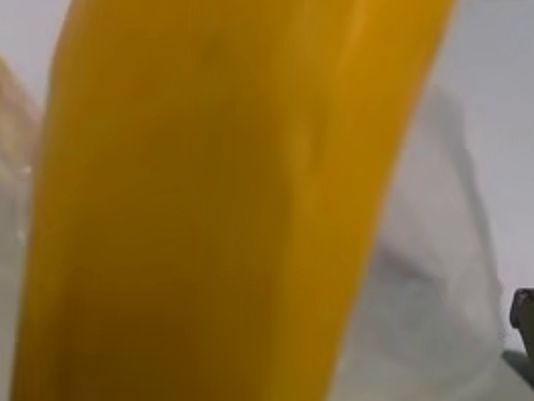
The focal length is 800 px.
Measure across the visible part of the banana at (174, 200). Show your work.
Actual span ≈ 3.2 cm
Endpoints: (40, 155), (365, 265)
Apparent span = √((365 - 40)² + (265 - 155)²) = 343 px
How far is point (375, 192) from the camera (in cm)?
6.7
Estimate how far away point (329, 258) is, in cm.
6.6
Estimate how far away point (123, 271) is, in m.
0.071
